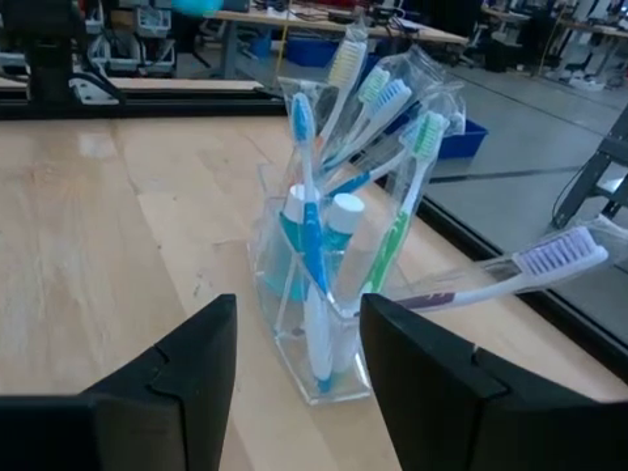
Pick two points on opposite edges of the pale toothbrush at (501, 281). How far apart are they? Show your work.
True size ≈ 7.8 cm
Endpoints: (430, 311), (596, 242)
Size in the image = sqrt((596 - 430)^2 + (311 - 242)^2) = 180 px
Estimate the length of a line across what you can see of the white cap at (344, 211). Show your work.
True size ≈ 2.9 cm
Endpoints: (335, 231), (353, 195)
Size in the image = sqrt((353 - 335)^2 + (231 - 195)^2) = 40 px
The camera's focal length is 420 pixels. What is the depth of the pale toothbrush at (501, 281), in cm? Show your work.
Distance = focal length * true size / size in the image = 420 * 7.8 / 180 = 18.2 cm
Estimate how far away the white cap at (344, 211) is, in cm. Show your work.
Distance = focal length * true size / size in the image = 420 * 2.9 / 40 = 30.4 cm
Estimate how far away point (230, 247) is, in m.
0.392
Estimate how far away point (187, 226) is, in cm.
40.8
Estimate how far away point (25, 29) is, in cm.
48.6
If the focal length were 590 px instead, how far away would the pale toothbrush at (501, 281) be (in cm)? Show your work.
Distance = focal length * true size / size in the image = 590 * 7.8 / 180 = 25.6 cm
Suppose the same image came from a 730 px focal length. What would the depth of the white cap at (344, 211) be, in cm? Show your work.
Distance = focal length * true size / size in the image = 730 * 2.9 / 40 = 52.9 cm
